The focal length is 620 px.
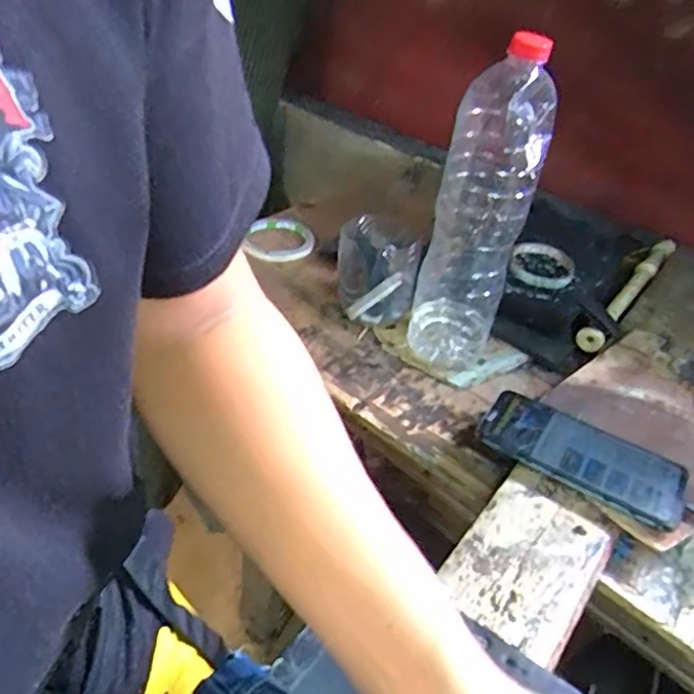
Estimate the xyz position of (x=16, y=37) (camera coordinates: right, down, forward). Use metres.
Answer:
(-0.084, -0.079, 0.157)

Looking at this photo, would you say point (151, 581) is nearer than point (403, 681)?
No

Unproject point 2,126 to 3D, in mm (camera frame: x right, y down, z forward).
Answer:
(-89, -57, 159)

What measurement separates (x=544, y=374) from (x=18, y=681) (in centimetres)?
55.7

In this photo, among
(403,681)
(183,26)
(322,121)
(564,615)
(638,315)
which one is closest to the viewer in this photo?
(183,26)

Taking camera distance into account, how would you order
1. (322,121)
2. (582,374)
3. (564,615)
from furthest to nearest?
(322,121) → (582,374) → (564,615)

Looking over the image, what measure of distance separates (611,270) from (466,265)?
1.147ft

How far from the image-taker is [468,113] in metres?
0.561

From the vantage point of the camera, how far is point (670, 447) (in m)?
0.565

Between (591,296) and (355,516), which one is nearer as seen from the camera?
(355,516)

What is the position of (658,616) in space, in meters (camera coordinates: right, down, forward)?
(0.241, 0.208, 0.477)

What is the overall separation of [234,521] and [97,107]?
8.66 inches

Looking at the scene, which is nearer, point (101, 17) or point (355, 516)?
point (101, 17)

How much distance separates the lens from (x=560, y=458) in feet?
1.720

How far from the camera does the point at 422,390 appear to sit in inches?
25.23

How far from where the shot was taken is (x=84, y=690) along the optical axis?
15.94 inches

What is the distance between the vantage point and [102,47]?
179 millimetres

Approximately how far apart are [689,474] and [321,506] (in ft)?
1.280

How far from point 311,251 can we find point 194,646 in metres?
0.496

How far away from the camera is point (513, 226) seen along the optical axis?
570mm

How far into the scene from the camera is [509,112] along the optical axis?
0.511 metres

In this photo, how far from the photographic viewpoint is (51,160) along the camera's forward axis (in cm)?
17.4

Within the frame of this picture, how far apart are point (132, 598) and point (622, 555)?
0.388 metres
